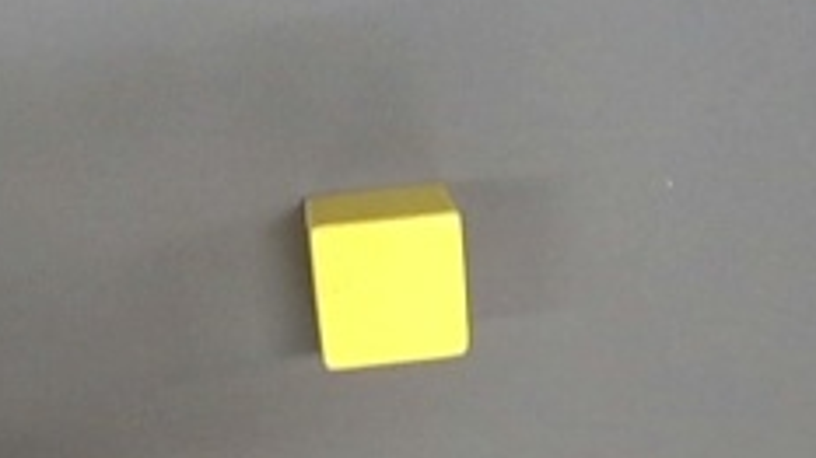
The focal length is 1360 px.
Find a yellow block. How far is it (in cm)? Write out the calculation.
Location: (386, 246)
Endpoints: (313, 285), (463, 268)
Span in the image = √((463 - 313)² + (285 - 268)²) = 151 px
Real span ≈ 5.0 cm
Distance from the camera = focal length × real span / span in the image = 1360 × 5.0 / 151 = 45.0 cm
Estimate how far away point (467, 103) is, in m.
0.469
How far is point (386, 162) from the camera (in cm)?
47.6
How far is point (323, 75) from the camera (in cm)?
46.4
